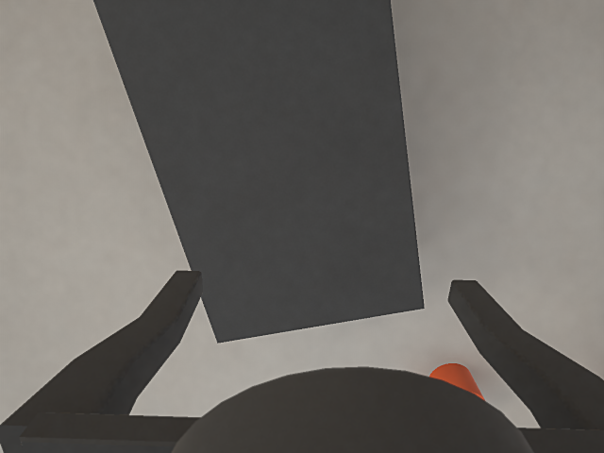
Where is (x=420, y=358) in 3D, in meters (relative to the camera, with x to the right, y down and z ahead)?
(0.083, 0.092, 0.270)

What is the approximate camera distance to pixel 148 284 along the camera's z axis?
251 millimetres

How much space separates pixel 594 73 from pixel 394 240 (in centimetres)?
14.0

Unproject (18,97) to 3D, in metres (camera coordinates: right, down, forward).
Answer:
(-0.152, -0.069, 0.208)

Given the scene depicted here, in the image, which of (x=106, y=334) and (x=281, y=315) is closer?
(x=281, y=315)

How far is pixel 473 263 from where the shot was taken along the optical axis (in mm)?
242

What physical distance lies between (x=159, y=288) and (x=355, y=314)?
0.133 metres

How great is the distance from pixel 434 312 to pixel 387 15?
0.185 metres

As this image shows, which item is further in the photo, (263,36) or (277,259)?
(277,259)

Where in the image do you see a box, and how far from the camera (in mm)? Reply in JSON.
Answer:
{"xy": [276, 154], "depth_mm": 163}

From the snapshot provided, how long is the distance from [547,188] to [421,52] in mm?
108

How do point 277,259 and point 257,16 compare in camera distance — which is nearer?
point 257,16

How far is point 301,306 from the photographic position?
19.1 centimetres

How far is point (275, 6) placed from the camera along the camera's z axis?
142mm

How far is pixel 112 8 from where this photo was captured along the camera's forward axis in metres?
0.143

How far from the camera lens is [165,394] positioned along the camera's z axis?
0.938ft

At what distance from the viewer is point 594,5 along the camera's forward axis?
0.617 ft

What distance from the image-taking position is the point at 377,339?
26.5cm
